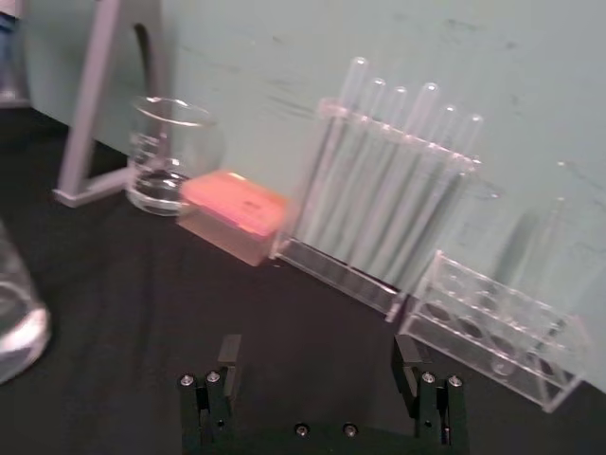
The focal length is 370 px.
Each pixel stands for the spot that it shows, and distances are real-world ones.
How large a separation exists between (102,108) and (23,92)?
0.319 meters

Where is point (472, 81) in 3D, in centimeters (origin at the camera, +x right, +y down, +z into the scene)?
(16.5, -14.0, 35.6)

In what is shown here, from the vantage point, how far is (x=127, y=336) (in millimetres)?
286

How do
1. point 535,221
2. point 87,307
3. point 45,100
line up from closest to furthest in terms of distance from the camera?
1. point 87,307
2. point 535,221
3. point 45,100

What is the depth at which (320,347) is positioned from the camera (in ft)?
1.112

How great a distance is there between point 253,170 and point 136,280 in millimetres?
210

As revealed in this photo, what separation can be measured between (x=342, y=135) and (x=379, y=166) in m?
0.053

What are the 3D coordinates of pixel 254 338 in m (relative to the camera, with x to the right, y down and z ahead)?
(-0.040, 0.097, 0.324)

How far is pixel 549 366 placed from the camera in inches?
15.59

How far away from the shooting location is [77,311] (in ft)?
0.958

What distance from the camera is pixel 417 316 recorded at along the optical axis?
0.386 m

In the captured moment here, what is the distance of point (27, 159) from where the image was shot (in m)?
0.458

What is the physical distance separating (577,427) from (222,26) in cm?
55.8

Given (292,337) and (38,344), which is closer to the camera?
(38,344)

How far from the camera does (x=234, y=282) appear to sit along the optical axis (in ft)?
1.248

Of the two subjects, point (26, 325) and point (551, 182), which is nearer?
point (26, 325)

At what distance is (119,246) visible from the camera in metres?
0.372

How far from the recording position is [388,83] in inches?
15.12

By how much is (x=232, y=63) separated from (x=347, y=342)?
0.344m

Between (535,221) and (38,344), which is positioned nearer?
(38,344)

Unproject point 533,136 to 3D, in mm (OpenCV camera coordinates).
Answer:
(222, -86, 352)

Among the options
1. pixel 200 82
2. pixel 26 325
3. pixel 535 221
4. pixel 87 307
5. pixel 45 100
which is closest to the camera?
pixel 26 325

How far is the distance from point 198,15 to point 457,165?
1.131ft
